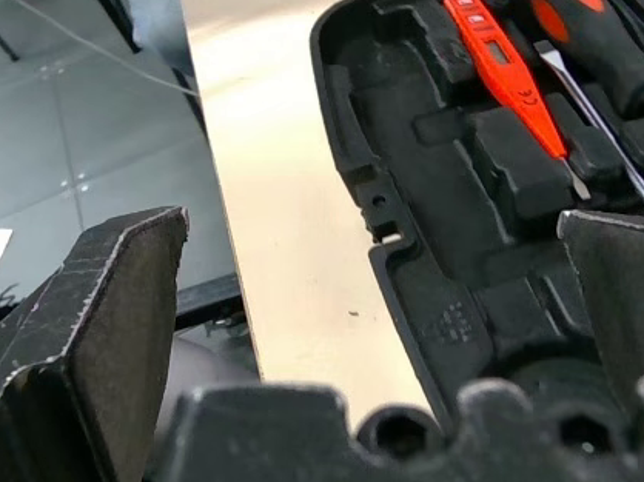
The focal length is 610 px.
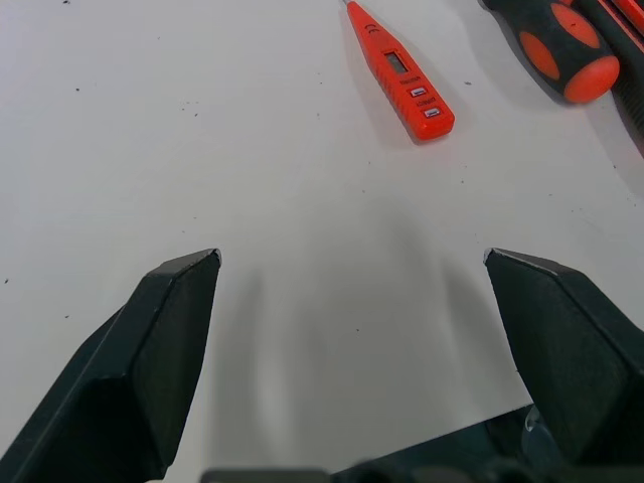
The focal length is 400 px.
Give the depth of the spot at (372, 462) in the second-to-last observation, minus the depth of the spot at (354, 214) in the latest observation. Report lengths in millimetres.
-115
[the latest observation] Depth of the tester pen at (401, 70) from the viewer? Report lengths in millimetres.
184
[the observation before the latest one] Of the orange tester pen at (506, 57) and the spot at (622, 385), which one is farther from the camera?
orange tester pen at (506, 57)
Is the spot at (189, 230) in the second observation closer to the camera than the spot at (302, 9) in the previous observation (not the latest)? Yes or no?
Yes.
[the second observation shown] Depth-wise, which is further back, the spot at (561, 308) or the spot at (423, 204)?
spot at (423, 204)
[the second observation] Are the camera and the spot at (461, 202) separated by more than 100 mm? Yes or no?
Yes.
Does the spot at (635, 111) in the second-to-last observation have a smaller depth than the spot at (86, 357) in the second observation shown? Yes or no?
No.
